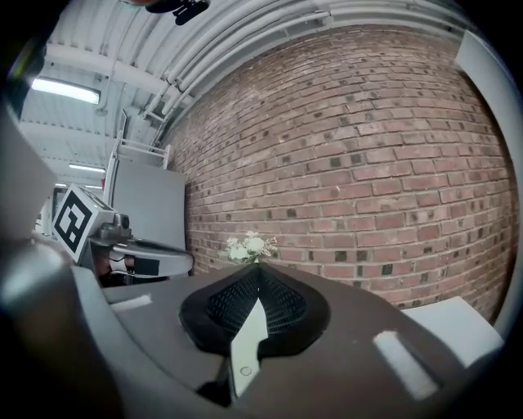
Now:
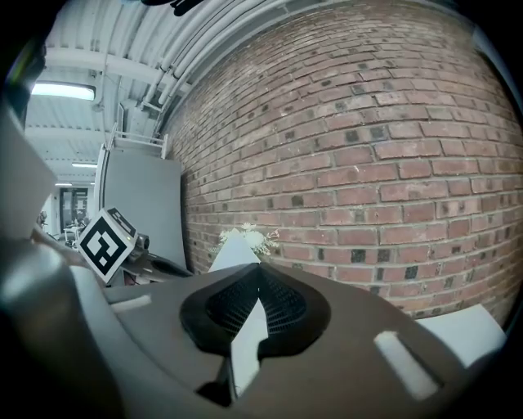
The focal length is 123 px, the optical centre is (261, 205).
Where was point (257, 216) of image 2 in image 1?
[257, 225]
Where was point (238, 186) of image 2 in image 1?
[241, 199]
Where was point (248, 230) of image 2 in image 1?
[251, 237]
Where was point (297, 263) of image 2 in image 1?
[291, 264]
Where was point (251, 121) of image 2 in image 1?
[253, 144]
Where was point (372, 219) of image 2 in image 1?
[350, 227]
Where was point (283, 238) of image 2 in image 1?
[280, 243]
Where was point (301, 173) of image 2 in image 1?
[295, 191]
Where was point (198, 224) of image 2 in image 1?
[200, 232]
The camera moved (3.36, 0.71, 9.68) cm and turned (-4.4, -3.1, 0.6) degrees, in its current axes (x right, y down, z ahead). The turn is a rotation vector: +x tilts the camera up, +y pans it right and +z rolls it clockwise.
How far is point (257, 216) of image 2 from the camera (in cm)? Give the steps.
Same point in image 1: (257, 225)
Lens distortion: small
Corrected for the turn = (257, 225) rotated by (4.4, 3.1, -0.6) degrees = (264, 215)
Parallax in x = 264 - 257 = 7 px, too small to triangulate
Estimated depth ≈ 49.0 cm
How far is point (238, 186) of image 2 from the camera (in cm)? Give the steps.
Same point in image 1: (241, 199)
Lens distortion: small
Corrected for the turn = (241, 199) rotated by (4.4, 3.1, -0.6) degrees = (248, 190)
Parallax in x = 248 - 238 = 10 px
Pixels from centre = 248 - 261 = -13 px
Depth = (focal length × move right - pixels from centre × move ahead) / parallax = (123 × 3.36 - (-13) × 9.68) / 10 = (413.28 - (-125.84)) / 10 = 539.12 / 10 = 53.9 cm
